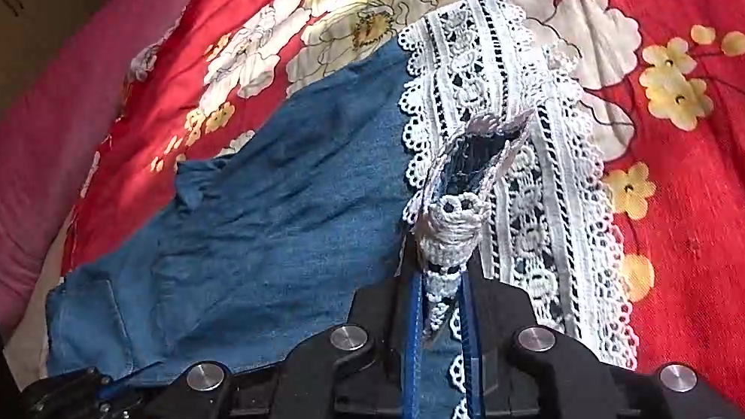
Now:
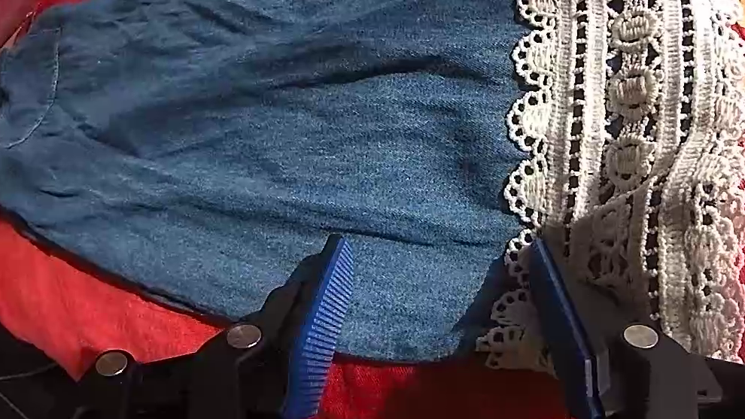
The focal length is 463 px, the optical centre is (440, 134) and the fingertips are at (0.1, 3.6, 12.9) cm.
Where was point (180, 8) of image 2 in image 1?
[198, 246]
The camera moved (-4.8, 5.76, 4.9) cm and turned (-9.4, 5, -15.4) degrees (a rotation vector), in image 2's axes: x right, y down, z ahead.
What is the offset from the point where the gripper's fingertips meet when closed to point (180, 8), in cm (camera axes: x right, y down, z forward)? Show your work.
Match in image 1: (198, 246)
Lens distortion: too large to triangulate
Depth ≈ 20.7 cm
Right of the camera ≈ -13.5 cm
Down from the camera ≈ -6.5 cm
From the fingertips = (right, down, depth) − fingertips = (-13.5, -6.5, 20.7) − (0.1, 3.6, 12.9) = (-13.6, -10.1, 7.8) cm
Between the fingers? no
